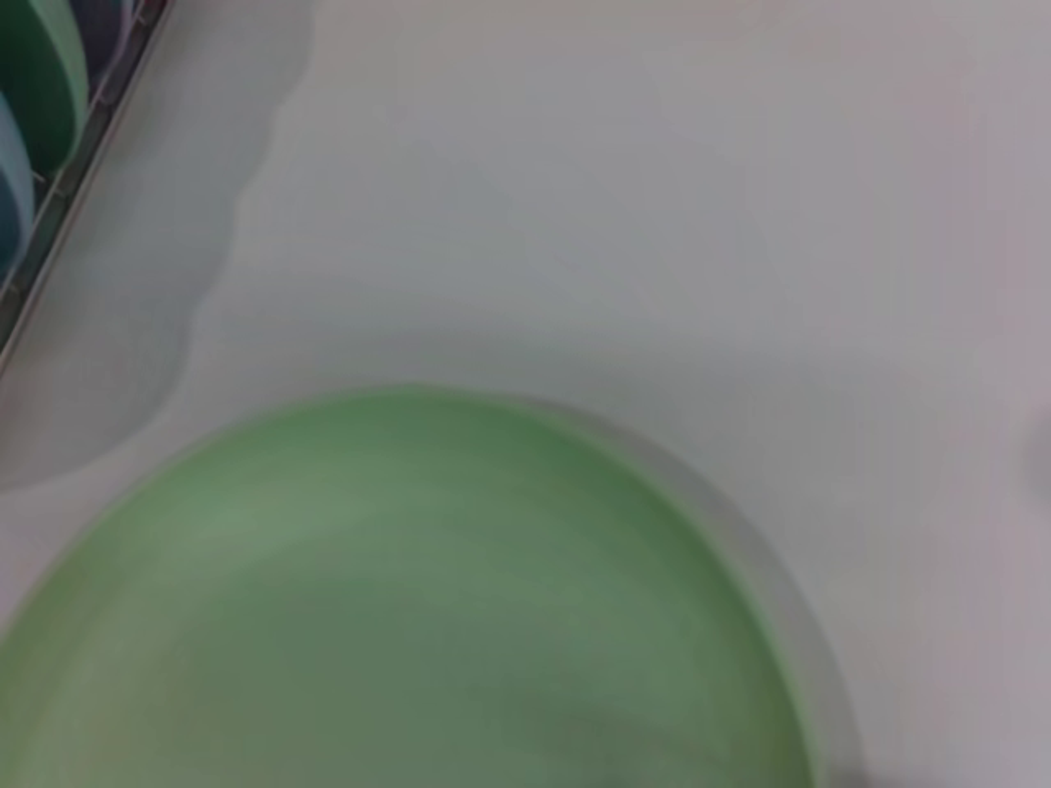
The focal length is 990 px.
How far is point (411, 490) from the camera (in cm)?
26.4
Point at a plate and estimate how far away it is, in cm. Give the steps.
Location: (411, 624)
Endpoints: (38, 587), (793, 587)
Size in pixels = 793 - 38 = 755 px
Real size ≈ 19.2 cm
Depth = focal length · real size / size in pixels = 990 · 19.2 / 755 = 25.2 cm
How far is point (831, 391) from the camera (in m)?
0.26
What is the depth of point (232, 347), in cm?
30.1
